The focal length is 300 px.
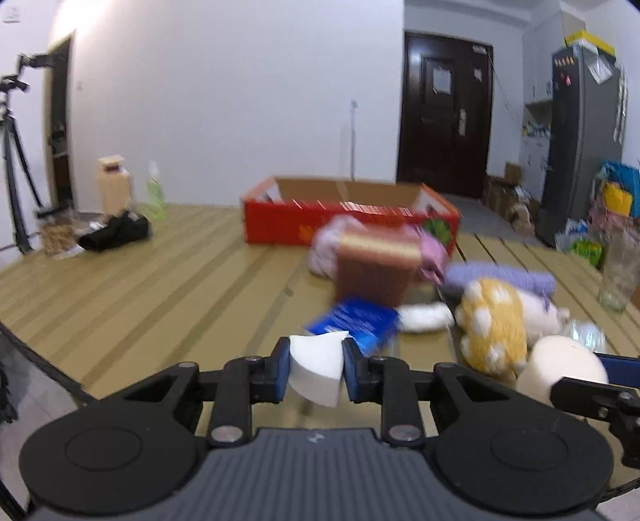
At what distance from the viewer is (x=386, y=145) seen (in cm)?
153.5

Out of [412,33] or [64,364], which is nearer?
[64,364]

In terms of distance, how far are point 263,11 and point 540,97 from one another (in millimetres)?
3022

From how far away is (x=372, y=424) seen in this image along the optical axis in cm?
18.0

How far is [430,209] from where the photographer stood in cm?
54.2

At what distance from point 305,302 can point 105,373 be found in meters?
0.213

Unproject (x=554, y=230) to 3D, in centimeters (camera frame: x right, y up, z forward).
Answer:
(192.7, 26.3, 194.4)

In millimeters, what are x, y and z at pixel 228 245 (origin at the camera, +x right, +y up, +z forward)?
(-141, 24, 457)

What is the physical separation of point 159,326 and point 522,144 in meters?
4.129

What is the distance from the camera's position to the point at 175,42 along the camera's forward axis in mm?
1496

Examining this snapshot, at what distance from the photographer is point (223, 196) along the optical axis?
6.134 ft

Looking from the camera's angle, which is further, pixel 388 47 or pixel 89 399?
pixel 388 47

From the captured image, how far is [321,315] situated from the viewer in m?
0.299

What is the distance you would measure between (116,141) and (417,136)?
328.5 cm

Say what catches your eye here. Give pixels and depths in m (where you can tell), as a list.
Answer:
- red cardboard box (286, 223): 0.442 m
- drinking glass (622, 274)
- white foam wedge (315, 373): 0.120 m
- yellow-and-white plush toy (495, 323): 0.204 m
- blue tissue pack (355, 323): 0.247 m
- slatted table (157, 282): 0.343 m

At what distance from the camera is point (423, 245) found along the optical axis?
27.9 cm

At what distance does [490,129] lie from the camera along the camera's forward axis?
312.7 cm

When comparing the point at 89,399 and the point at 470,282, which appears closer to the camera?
the point at 89,399
